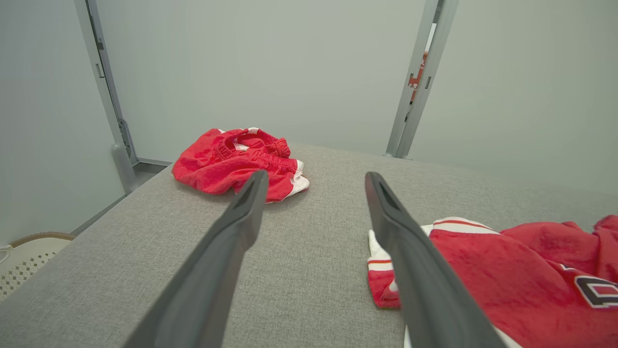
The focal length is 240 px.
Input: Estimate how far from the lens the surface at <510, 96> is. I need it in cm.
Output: 66.3
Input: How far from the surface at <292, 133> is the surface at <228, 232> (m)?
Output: 0.745
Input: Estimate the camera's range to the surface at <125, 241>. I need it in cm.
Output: 25.0
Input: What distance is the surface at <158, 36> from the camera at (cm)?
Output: 70.6
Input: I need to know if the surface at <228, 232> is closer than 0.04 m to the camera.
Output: No.
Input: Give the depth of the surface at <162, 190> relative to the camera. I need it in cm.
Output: 33.4
